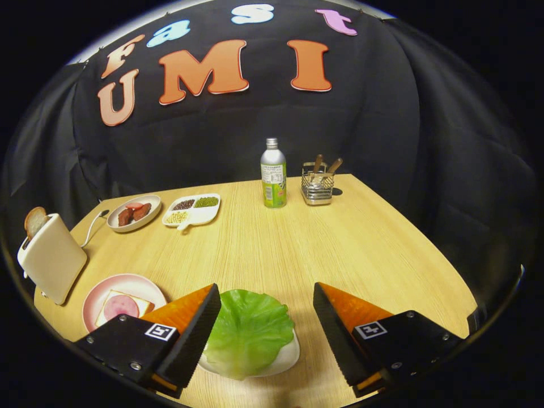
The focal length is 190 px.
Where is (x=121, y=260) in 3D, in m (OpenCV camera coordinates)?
(-0.342, 0.142, 0.300)

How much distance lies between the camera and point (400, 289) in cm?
19.8

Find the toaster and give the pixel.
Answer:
(53, 258)

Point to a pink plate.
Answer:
(96,294)

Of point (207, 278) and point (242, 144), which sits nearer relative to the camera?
point (207, 278)

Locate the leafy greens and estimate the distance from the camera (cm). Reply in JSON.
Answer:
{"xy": [249, 328], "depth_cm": 16.7}

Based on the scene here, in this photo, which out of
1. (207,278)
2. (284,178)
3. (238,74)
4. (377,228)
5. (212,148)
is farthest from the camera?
(212,148)

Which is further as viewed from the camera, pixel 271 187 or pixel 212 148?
pixel 212 148

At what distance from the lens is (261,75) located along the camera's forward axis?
0.521 meters

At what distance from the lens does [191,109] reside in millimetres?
582

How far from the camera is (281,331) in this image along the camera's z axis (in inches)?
6.44

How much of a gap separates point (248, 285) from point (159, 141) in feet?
2.453

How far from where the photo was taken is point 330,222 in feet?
1.269

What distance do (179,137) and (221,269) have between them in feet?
2.082

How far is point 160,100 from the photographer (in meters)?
0.543

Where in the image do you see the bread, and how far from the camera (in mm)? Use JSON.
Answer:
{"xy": [145, 307], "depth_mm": 183}

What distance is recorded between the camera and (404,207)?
784mm

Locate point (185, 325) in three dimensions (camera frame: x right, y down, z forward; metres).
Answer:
(-0.048, 0.076, 0.073)

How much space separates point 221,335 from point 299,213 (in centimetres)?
33.8

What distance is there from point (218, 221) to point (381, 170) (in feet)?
2.298

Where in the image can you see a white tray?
(285, 356)

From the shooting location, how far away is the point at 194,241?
364 millimetres
